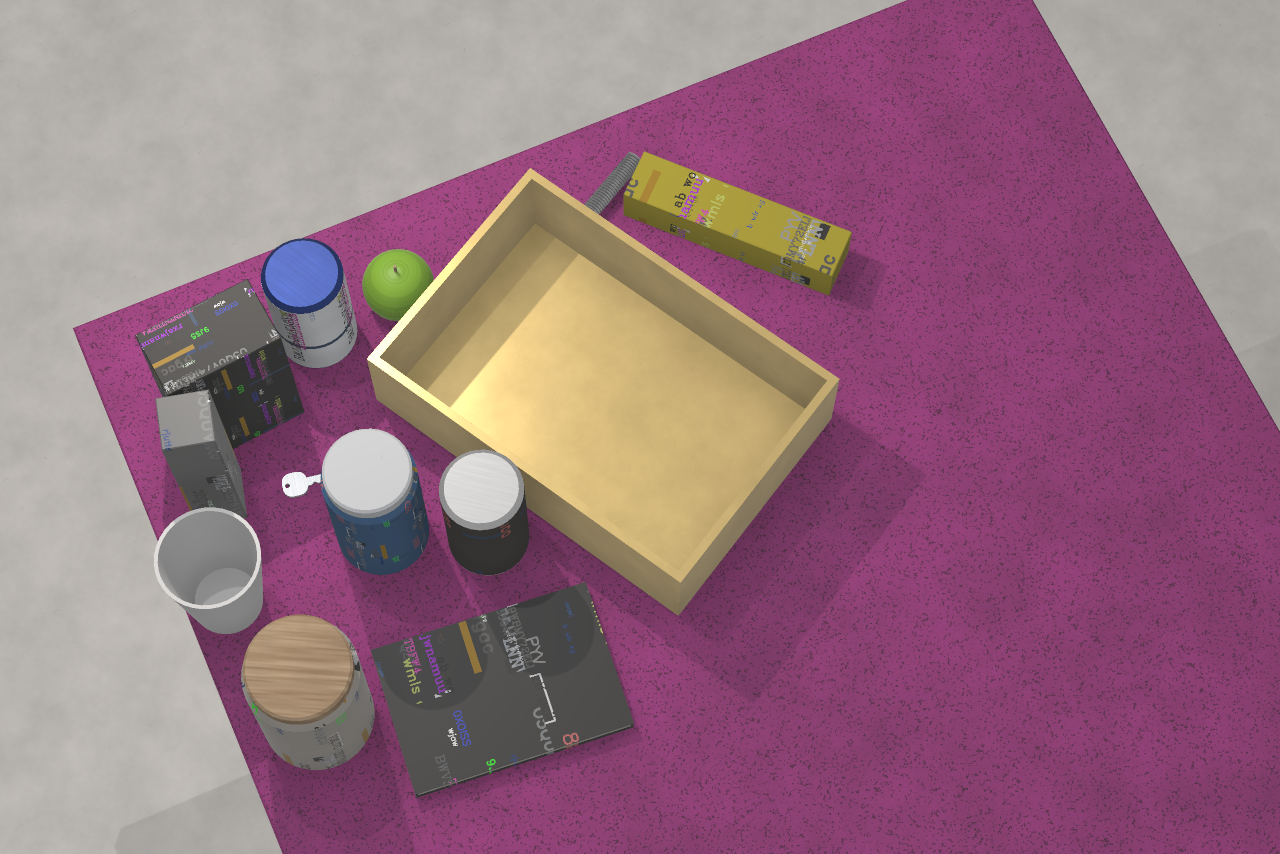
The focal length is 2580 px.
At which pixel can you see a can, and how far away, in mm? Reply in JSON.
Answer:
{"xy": [484, 512], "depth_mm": 1982}

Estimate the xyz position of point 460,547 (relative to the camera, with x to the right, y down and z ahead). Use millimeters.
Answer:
(-142, 95, 2040)

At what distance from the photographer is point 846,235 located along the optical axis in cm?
215.8

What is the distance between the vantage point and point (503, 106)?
121.44 inches

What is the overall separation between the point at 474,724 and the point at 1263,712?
62.8 centimetres

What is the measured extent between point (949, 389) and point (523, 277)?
37.1 cm

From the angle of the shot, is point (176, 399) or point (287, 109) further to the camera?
point (287, 109)

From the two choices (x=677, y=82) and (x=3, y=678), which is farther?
(x=677, y=82)

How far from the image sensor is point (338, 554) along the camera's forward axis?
2098mm

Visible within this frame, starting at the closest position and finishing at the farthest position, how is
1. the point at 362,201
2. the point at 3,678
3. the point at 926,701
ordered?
the point at 926,701, the point at 3,678, the point at 362,201

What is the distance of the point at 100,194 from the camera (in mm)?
3039

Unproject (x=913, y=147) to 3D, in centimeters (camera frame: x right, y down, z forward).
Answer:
(23.7, -24.2, 223.5)

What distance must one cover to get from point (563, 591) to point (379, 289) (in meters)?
0.295

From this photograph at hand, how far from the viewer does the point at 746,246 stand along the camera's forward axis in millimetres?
2163

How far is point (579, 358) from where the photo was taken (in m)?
2.158

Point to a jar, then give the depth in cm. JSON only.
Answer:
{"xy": [308, 692], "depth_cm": 190.5}

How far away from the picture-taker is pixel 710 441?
6.994 ft

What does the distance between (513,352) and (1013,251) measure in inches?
17.13

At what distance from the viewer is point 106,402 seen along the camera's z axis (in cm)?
214.4
